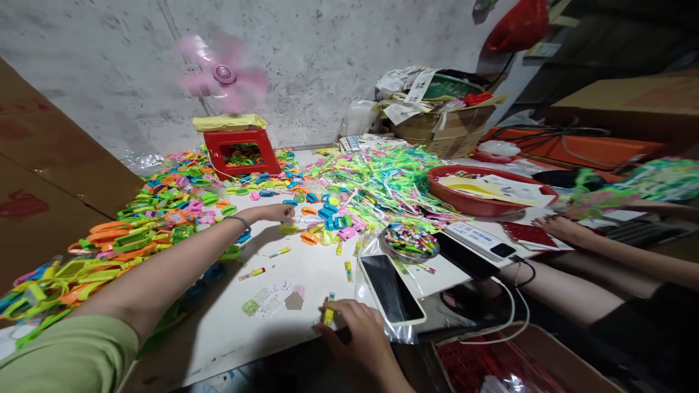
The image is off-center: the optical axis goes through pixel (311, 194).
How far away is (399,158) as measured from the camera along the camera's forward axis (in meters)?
0.803

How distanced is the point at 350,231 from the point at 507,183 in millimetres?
644

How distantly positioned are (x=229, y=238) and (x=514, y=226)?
813 mm

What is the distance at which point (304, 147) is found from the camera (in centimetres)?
130.2

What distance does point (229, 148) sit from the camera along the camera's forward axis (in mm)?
958

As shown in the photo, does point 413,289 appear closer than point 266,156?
Yes

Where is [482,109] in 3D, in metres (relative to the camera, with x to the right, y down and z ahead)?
(0.843, -0.554, 0.838)

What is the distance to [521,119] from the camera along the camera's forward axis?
146.7cm

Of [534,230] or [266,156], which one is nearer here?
[534,230]

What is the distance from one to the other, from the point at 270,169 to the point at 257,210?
524 mm

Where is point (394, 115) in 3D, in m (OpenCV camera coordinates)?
(0.441, -0.559, 0.910)

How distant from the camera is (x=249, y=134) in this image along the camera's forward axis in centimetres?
71.4

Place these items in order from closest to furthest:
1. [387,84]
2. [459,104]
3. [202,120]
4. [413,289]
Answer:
[413,289] → [202,120] → [459,104] → [387,84]

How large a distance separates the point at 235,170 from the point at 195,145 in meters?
0.513

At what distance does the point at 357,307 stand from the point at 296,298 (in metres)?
0.150

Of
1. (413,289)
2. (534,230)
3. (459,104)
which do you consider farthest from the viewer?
(459,104)

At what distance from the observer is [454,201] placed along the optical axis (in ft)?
1.992

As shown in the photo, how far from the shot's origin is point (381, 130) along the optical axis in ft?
3.657

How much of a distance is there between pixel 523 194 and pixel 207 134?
3.767 feet

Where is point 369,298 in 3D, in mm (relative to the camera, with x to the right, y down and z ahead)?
(121, 293, 357)

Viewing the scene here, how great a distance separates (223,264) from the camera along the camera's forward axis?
1.405ft

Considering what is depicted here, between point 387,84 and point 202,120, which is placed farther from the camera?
point 387,84

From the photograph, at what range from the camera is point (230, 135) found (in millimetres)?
697
